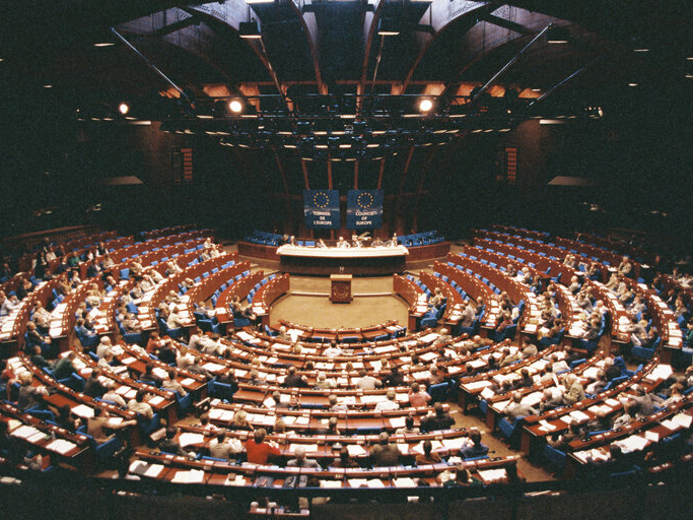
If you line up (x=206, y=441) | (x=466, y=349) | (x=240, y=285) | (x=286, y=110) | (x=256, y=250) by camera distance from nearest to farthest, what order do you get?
(x=206, y=441) → (x=466, y=349) → (x=286, y=110) → (x=240, y=285) → (x=256, y=250)

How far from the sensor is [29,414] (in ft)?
23.2

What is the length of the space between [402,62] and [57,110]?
48.6ft

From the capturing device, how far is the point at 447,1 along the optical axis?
13.9m

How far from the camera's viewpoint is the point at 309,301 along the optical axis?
1717 centimetres

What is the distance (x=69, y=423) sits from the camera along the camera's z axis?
6.69 m

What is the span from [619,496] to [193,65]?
774 inches

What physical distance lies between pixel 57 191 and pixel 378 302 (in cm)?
1630

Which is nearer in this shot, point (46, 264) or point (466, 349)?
point (466, 349)

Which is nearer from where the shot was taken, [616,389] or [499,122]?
[616,389]

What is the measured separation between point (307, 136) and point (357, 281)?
701 cm

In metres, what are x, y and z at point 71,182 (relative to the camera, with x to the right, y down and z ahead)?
(-13.66, -3.86, 20.55)

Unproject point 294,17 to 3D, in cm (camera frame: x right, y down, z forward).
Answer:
(-207, -969, 1646)

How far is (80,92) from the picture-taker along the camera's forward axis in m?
16.1

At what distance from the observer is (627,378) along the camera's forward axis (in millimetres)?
8457

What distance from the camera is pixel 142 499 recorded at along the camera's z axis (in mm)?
3159

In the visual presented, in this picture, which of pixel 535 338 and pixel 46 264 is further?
pixel 46 264

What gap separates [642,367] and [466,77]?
1486 cm

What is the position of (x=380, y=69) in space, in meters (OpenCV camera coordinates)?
(1.55, -8.54, 18.41)

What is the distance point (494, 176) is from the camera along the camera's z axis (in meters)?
24.8

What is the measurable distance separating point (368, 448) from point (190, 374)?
4495 mm

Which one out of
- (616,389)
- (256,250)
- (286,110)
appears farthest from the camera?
(256,250)

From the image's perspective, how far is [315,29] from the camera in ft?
52.6
